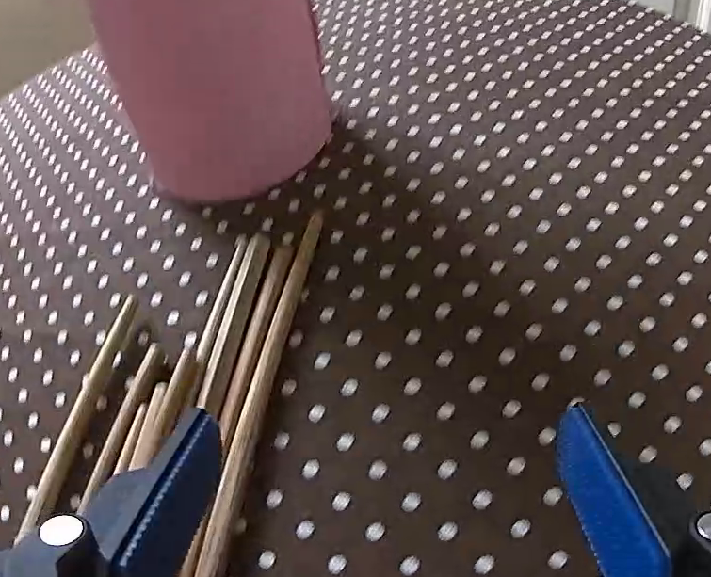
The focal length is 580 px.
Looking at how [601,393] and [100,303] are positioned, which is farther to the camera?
[100,303]

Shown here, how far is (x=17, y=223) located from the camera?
0.238 meters

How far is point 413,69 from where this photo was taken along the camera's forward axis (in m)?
0.262

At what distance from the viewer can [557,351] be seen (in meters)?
0.157

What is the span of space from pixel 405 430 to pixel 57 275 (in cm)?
15.0

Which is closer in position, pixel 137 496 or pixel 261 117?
pixel 137 496

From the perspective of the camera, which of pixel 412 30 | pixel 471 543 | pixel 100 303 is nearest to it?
pixel 471 543

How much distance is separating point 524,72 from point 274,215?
0.137 metres

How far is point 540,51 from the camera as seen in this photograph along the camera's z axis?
26.1 centimetres

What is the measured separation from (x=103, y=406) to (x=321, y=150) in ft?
0.427

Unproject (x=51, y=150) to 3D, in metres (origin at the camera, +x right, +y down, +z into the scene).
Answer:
(-0.163, -0.071, 0.273)

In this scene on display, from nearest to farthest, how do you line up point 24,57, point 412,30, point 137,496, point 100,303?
point 137,496, point 100,303, point 412,30, point 24,57

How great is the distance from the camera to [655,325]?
15.6cm

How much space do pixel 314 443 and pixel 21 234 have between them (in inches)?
6.84

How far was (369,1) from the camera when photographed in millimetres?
322

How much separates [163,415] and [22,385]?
0.218 feet

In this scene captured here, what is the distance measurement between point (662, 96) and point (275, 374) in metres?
0.204

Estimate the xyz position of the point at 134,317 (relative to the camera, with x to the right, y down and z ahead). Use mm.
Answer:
(-76, 10, 189)

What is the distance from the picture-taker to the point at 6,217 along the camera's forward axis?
24.2cm

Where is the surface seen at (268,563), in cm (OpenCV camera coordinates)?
(-2.2, 6.8, 13.2)

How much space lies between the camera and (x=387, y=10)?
313mm

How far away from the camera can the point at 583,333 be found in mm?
159

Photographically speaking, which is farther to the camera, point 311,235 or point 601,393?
point 311,235
